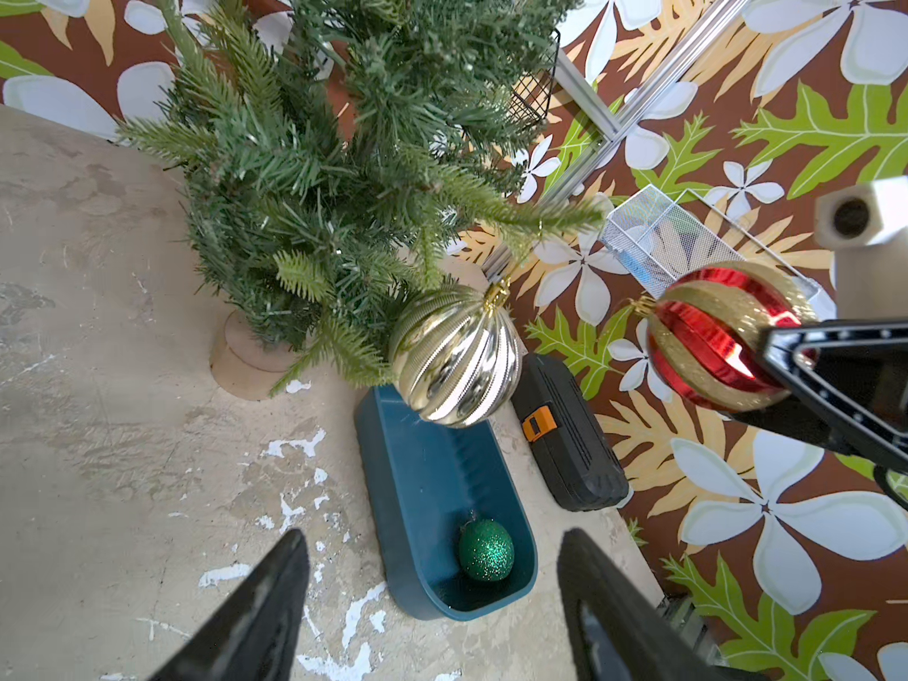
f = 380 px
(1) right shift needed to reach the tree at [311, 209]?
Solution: nope
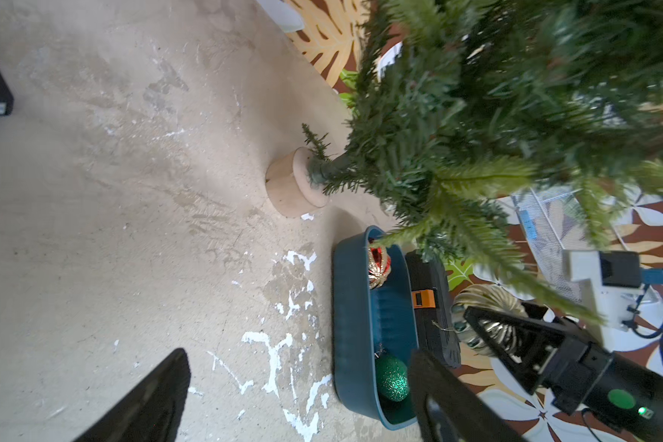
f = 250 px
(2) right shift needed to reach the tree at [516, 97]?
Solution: yep
